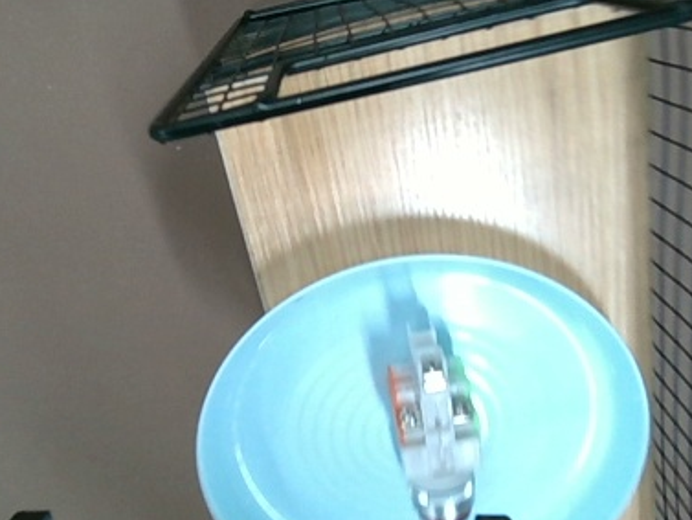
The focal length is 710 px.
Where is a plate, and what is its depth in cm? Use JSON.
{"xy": [305, 487], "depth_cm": 32.4}
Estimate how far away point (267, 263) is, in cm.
28.0
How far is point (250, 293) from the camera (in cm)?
45.9
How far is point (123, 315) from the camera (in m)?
0.467
